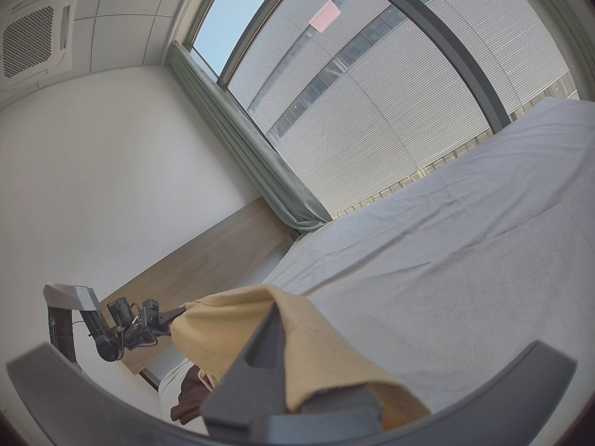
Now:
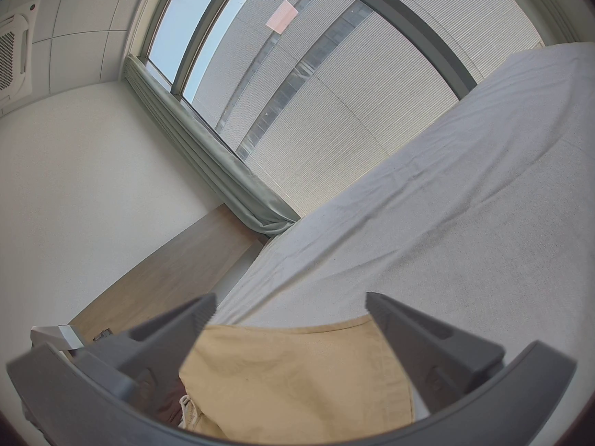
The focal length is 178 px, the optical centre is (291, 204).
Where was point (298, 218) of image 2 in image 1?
[330, 219]
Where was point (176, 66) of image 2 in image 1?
[225, 60]
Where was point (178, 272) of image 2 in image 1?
[217, 257]
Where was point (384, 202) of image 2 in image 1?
[420, 222]
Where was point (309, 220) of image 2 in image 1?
[343, 223]
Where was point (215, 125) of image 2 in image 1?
[259, 122]
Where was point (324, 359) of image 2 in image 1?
[377, 333]
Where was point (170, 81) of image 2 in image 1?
[216, 72]
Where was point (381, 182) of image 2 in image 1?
[416, 201]
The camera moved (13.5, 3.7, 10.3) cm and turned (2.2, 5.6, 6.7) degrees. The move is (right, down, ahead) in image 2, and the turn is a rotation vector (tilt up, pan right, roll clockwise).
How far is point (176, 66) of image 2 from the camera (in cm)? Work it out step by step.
In image 1: (225, 60)
Lens distortion: too large to triangulate
Estimated depth ≈ 123.9 cm
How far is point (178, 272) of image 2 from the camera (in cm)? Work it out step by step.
In image 1: (217, 257)
Lens distortion: too large to triangulate
Estimated depth ≈ 88.8 cm
